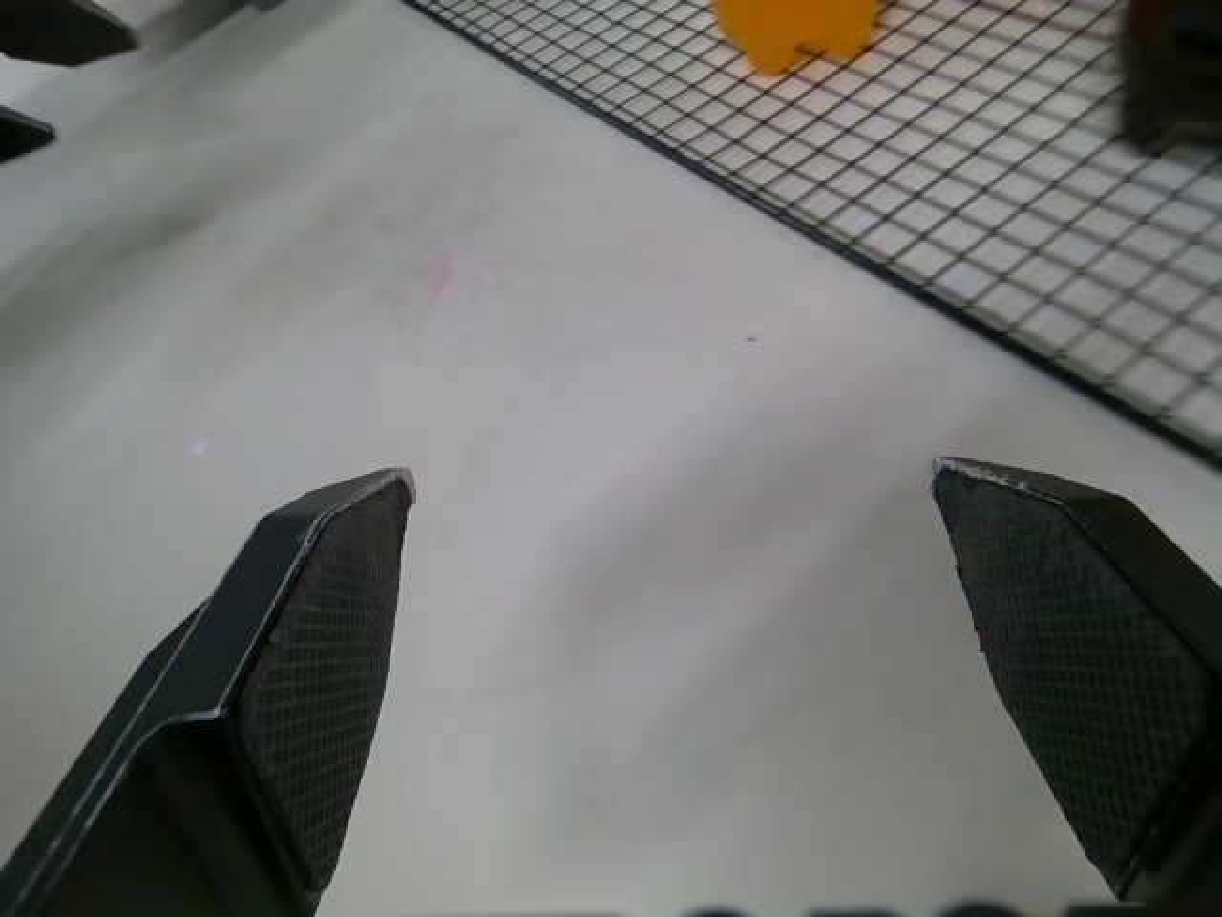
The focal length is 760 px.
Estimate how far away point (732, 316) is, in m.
0.212
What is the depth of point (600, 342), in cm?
22.0
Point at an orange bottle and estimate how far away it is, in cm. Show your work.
Pixel: (770, 29)
Edge pixels: (726, 37), (867, 37)
Size in the image = 867 - 726 = 141 px
Actual size ≈ 4.8 cm
Distance = focal length × actual size / size in the image = 760 × 4.8 / 141 = 25.9 cm
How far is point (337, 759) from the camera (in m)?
0.072
